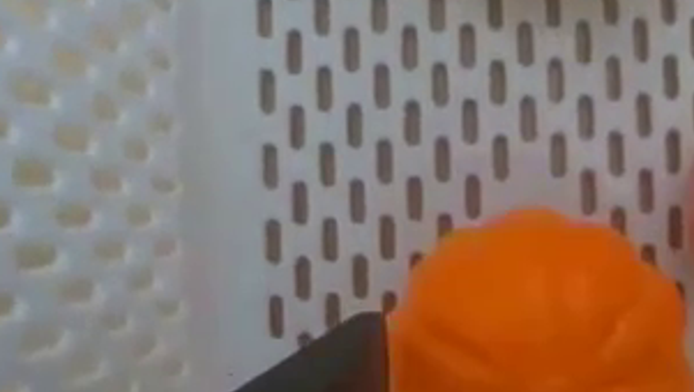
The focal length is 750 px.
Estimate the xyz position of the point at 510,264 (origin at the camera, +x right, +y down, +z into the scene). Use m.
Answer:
(0.025, 0.011, 0.114)

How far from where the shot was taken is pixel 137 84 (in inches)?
5.24

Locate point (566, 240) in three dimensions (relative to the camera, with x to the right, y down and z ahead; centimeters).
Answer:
(3.5, 0.7, 11.5)

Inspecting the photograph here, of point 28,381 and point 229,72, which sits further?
point 229,72

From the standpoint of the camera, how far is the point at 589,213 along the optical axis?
0.145 m

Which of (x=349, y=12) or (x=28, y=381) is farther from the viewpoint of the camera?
(x=349, y=12)

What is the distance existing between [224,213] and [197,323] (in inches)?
0.85

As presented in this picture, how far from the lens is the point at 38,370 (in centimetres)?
10.4

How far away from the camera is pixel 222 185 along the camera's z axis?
0.152 meters

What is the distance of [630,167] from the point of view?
142 millimetres

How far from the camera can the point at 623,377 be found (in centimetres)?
10.6

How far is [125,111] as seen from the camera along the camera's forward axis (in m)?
0.130

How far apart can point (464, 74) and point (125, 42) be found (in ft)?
0.198

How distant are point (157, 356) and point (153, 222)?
0.023m

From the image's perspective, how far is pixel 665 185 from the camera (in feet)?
0.462

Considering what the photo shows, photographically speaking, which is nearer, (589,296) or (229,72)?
(589,296)

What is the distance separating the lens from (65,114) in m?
0.114

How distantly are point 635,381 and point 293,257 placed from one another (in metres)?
0.072

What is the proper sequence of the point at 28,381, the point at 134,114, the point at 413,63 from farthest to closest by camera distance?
the point at 413,63, the point at 134,114, the point at 28,381

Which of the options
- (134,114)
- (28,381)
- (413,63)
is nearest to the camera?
(28,381)

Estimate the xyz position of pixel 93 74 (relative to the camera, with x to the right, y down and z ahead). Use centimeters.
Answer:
(-3.6, -1.8, 12.0)

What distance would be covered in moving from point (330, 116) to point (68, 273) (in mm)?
59

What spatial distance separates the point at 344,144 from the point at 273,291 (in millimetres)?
32
